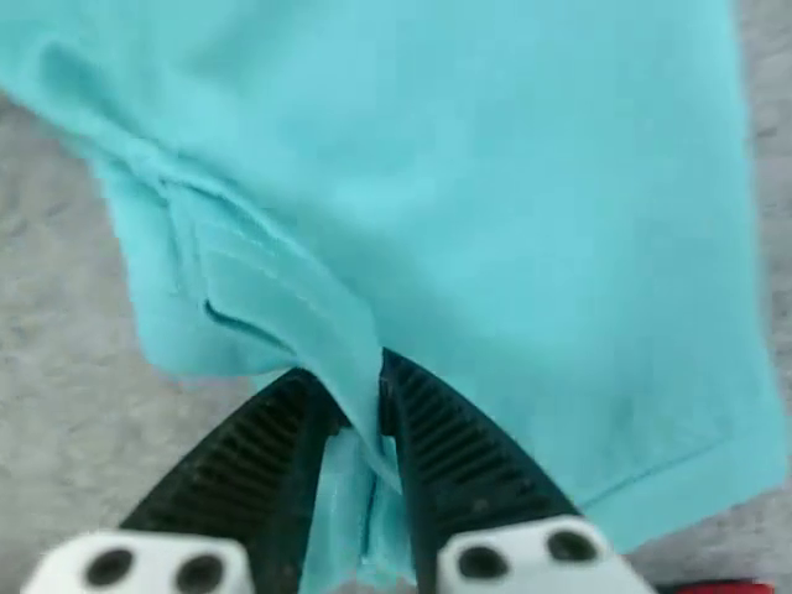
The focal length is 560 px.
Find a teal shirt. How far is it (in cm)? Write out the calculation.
Location: (495, 186)
Endpoints: (129, 275), (759, 275)
Apparent span = 759 - 129 = 630 px
Real span: about 16.3 cm
Depth = focal length * real span / apparent span = 560 * 16.3 / 630 = 14.5 cm
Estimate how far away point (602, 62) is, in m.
0.124
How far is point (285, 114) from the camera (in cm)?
12.9
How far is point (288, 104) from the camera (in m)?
0.128
